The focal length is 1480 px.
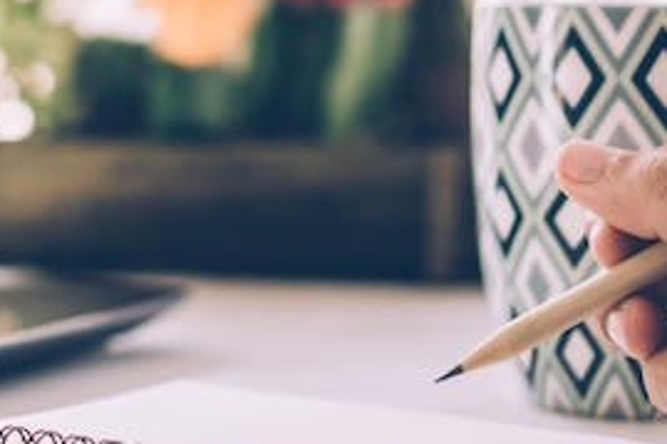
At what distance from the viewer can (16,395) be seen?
1.97 feet

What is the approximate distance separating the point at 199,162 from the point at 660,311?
1.46 feet

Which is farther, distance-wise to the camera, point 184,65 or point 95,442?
point 184,65

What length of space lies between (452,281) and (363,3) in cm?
17

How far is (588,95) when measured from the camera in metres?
0.57

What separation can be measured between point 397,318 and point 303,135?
197 millimetres

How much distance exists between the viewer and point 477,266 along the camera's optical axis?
2.91 ft

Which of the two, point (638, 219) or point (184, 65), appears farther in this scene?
point (184, 65)

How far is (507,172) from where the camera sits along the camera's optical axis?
0.60 meters

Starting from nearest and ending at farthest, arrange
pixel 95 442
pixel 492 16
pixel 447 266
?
pixel 95 442 < pixel 492 16 < pixel 447 266

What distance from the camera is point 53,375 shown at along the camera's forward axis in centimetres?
64

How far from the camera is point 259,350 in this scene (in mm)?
705

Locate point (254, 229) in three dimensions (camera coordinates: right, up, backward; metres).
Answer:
(-0.05, 0.00, -0.90)

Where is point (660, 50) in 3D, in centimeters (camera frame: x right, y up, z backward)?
(12, 6, -56)

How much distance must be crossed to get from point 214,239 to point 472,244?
156 millimetres

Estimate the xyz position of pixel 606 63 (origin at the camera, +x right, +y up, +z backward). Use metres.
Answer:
(0.10, 0.06, -0.57)

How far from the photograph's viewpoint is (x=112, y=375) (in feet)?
2.12

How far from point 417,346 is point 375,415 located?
23 cm

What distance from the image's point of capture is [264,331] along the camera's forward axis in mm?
751

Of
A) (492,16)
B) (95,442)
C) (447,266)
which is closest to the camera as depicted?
(95,442)

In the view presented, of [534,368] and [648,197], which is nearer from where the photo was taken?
[648,197]

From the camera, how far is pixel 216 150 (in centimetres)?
90

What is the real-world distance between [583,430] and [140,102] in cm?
46
